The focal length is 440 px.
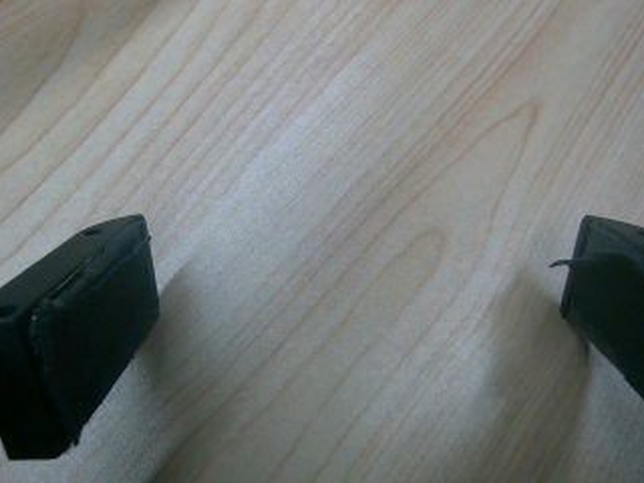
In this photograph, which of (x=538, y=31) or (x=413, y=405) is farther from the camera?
(x=538, y=31)

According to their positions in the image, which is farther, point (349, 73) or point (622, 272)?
point (349, 73)

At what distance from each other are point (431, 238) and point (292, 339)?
0.040 m

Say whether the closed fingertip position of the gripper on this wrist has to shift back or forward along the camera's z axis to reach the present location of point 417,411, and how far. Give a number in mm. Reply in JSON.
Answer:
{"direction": "back", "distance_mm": 23}

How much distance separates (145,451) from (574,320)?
0.303 ft

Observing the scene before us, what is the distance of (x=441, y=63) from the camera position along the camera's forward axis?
12.5cm

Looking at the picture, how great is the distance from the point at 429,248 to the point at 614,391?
48mm

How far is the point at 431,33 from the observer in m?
0.130

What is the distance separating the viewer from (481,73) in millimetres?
123

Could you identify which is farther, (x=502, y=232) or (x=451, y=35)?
(x=451, y=35)

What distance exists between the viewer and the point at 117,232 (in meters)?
0.078

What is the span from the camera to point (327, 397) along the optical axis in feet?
0.294

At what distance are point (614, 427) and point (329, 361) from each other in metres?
0.059

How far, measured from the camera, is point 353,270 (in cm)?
10.0

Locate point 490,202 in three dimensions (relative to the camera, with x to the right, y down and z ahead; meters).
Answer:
(0.041, -0.010, 0.107)

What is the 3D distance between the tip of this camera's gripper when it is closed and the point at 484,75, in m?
0.061

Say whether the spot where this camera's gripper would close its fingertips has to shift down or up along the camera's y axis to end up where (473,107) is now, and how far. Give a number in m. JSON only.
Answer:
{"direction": "up", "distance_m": 0.039}

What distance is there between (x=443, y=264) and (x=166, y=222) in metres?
0.067

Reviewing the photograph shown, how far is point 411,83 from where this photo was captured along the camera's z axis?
12.2cm

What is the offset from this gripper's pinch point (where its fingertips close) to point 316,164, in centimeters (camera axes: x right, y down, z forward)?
(-1.2, -2.2, 0.0)

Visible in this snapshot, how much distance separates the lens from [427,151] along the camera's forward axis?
11.3cm

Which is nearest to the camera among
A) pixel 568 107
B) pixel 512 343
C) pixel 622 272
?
pixel 622 272

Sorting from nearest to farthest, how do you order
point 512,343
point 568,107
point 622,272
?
point 622,272 → point 512,343 → point 568,107

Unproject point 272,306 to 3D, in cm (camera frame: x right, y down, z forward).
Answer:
(-1.1, 1.4, 9.7)

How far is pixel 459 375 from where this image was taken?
0.091m

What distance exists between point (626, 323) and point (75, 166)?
125mm

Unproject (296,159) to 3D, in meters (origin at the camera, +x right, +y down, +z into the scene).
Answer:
(-0.006, -0.021, 0.112)
